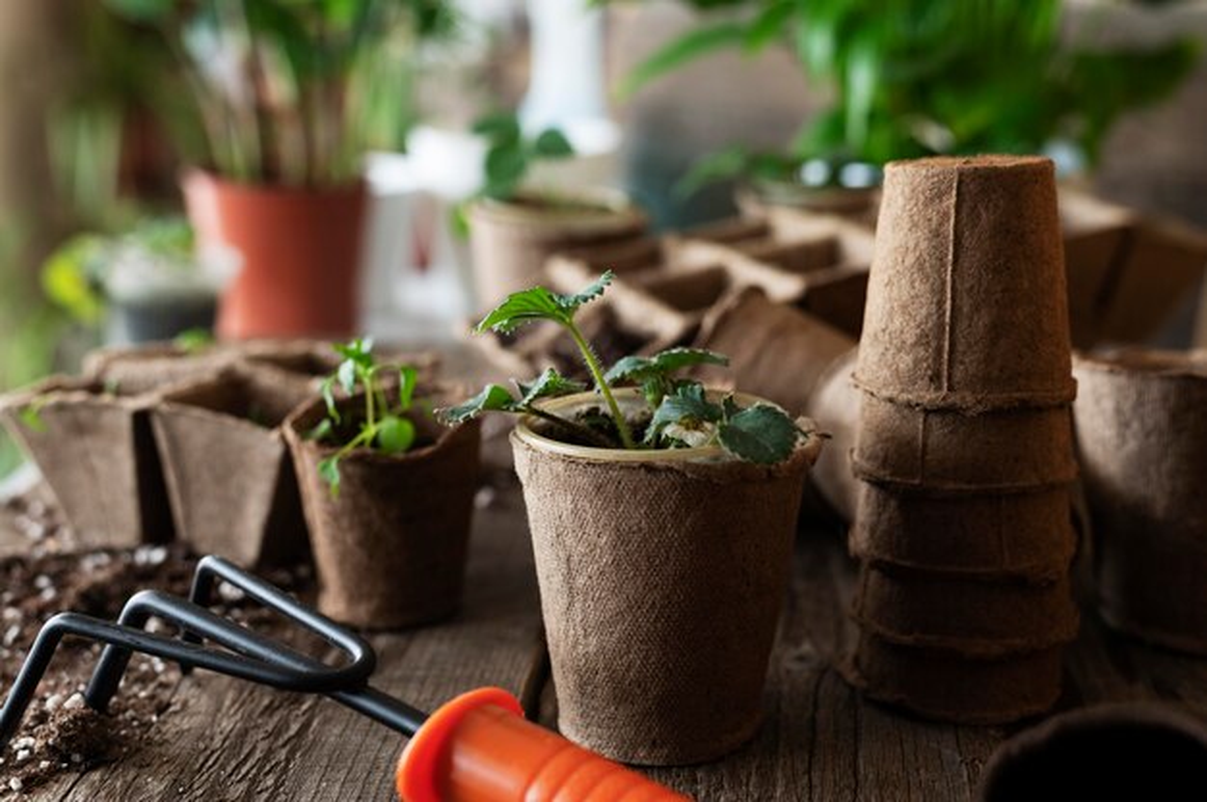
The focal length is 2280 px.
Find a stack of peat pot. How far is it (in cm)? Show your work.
Location: (966, 446)
Edges: (959, 720), (970, 160)
Size in pixels = sqrt((970 - 959)**2 + (720 - 160)**2) = 560 px
Actual size ~ 15.8 cm
Depth = focal length * actual size / size in pixels = 2280 * 15.8 / 560 = 64.3 cm
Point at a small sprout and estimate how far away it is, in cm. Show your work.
Location: (643, 373)
Edges: (477, 330), (812, 434)
Size in pixels = sqrt((812 - 477)**2 + (434 - 330)**2) = 351 px
Actual size ~ 9.5 cm
Depth = focal length * actual size / size in pixels = 2280 * 9.5 / 351 = 61.7 cm
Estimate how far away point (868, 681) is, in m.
0.672
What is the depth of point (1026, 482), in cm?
64.0
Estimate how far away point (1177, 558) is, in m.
0.703
